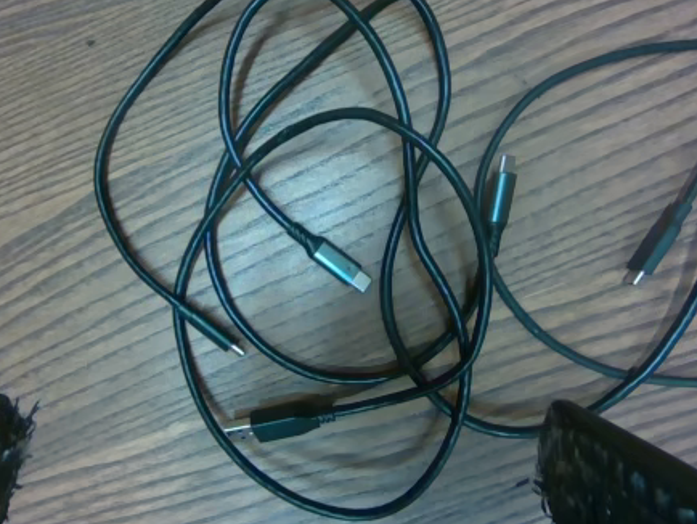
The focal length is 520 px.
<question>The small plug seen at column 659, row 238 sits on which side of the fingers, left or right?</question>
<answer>right</answer>
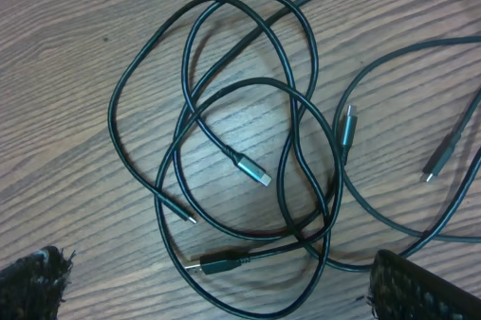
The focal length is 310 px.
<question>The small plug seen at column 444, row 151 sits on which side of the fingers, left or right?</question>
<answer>right</answer>
